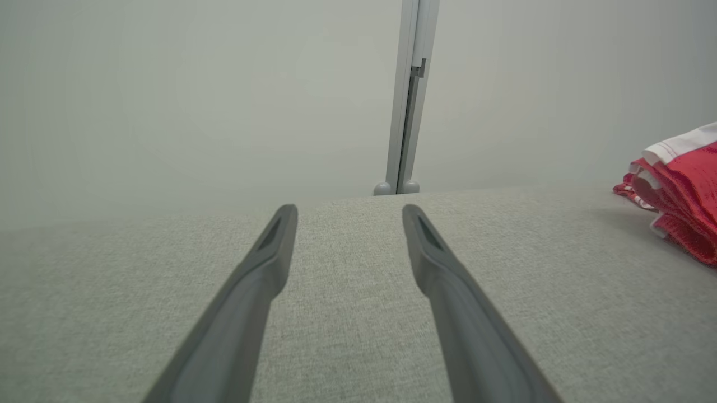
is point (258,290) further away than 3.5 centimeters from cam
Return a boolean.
True
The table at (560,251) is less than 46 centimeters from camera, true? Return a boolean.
True
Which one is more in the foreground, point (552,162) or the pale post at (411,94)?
The pale post at (411,94).
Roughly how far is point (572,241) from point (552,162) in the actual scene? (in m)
The distance is about 0.578 meters.
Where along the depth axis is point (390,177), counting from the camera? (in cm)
Close to 65.0 centimeters.
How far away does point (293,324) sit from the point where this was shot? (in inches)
Close to 6.6 inches.
